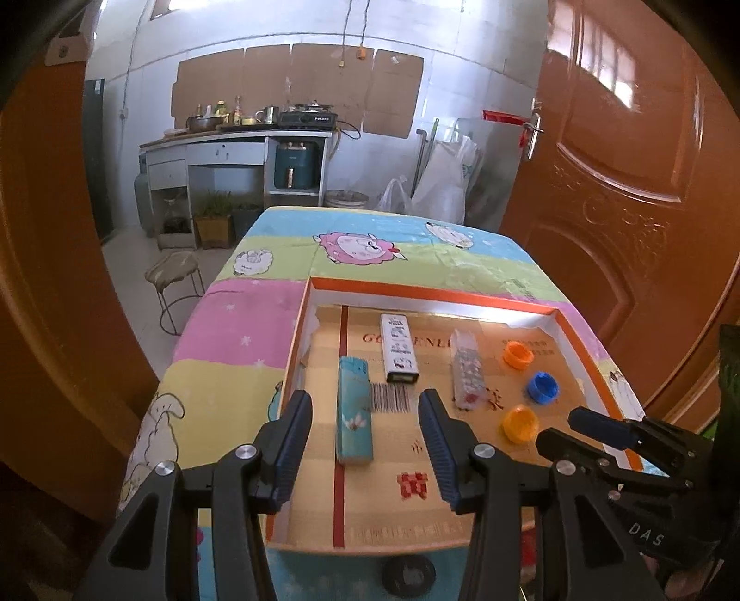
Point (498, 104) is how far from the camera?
roughly 57.7 in
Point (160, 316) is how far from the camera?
roughly 43.1 in
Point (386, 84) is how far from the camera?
roughly 55.2 in
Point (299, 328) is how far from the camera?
roughly 8.7 in
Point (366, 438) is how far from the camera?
roughly 6.8 in
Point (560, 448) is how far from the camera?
roughly 4.9 in
